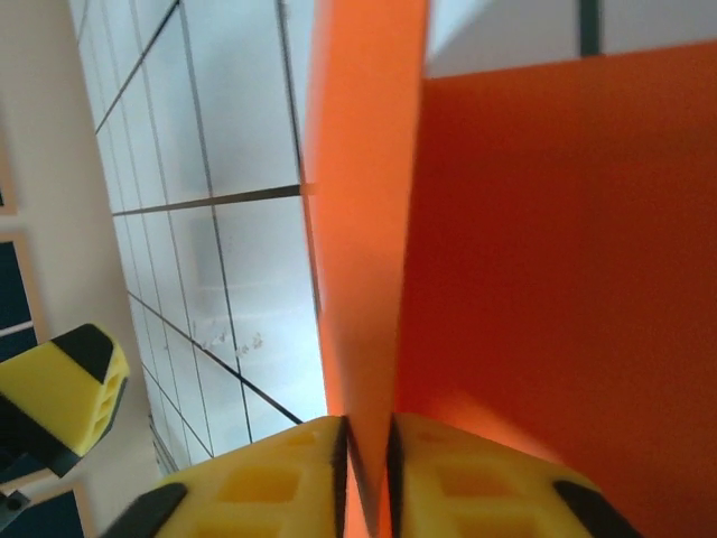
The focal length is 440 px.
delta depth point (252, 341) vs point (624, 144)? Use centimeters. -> About 15.6 centimetres.
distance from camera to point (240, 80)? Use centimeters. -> Approximately 17.8 centimetres.
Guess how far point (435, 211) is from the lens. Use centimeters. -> Its depth is about 10.4 centimetres.
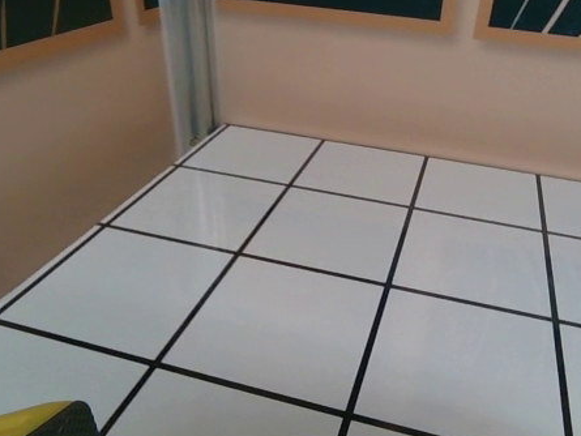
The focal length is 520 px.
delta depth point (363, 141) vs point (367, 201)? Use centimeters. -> About 12.0 centimetres.
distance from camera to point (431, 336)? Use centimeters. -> Approximately 27.7 centimetres.
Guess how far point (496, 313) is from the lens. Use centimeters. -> Its depth is about 29.1 centimetres.
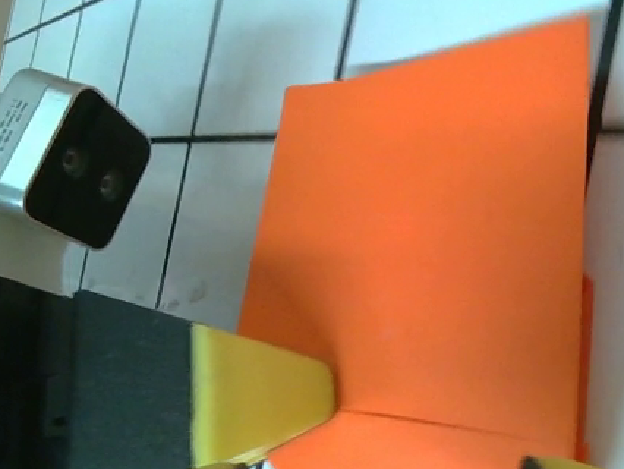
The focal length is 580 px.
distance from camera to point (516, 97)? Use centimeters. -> Approximately 15.3 centimetres.
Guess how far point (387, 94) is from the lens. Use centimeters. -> Its depth is about 18.3 centimetres.
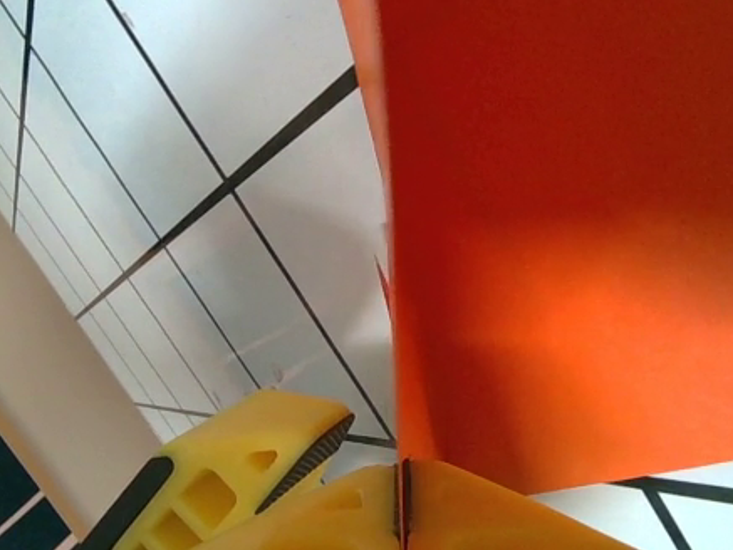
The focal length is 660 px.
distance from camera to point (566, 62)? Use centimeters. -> Approximately 9.1 centimetres.
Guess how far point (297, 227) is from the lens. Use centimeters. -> Its depth is about 18.6 centimetres.
